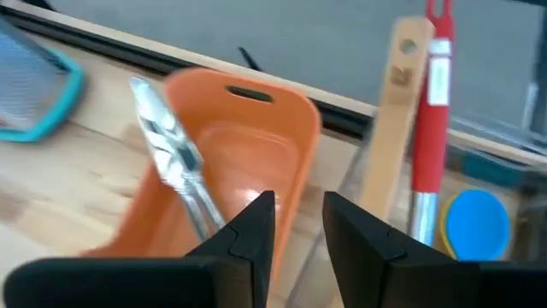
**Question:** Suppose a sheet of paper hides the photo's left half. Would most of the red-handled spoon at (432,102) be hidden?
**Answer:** no

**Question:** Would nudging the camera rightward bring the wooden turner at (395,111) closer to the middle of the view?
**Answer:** yes

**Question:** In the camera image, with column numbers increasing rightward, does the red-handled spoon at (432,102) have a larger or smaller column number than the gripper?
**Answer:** larger

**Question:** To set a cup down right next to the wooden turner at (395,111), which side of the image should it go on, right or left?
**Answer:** right

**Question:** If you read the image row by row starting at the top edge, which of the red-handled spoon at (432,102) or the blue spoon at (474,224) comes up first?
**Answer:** the red-handled spoon

